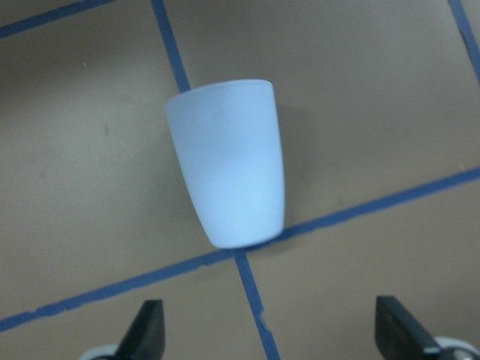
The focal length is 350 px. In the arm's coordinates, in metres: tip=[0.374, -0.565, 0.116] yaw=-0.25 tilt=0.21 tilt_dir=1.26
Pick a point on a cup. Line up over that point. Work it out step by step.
Cup: pixel (222, 123)
Going straight down, the gripper lands at: (256, 267)
Offset right in the picture ≈ -0.021 m
Offset up in the picture ≈ 0.100 m
Picture right, in the arm's axes = (cos(yaw), sin(yaw)) = (cos(-0.25), sin(-0.25)) = (0.969, -0.247)
Picture up, in the arm's axes = (-sin(yaw), cos(yaw)) = (0.247, 0.969)
Move = offset right * picture right + offset up * picture up = -0.021 * (0.969, -0.247) + 0.100 * (0.247, 0.969) = (0.004, 0.102) m
Goal = tip + move = (0.374, -0.565) + (0.004, 0.102) = (0.378, -0.463) m
Length of the move = sqrt(0.004^2 + 0.102^2) = 0.102 m
Lined up already (within 0.02 m)? 0.102 >= 0.02, so no
